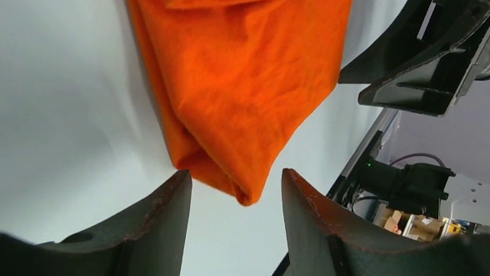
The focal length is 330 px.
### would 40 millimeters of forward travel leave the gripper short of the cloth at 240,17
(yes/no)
yes

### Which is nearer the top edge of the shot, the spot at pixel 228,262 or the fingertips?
the fingertips

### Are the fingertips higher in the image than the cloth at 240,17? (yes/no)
no

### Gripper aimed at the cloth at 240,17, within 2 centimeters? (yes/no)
no

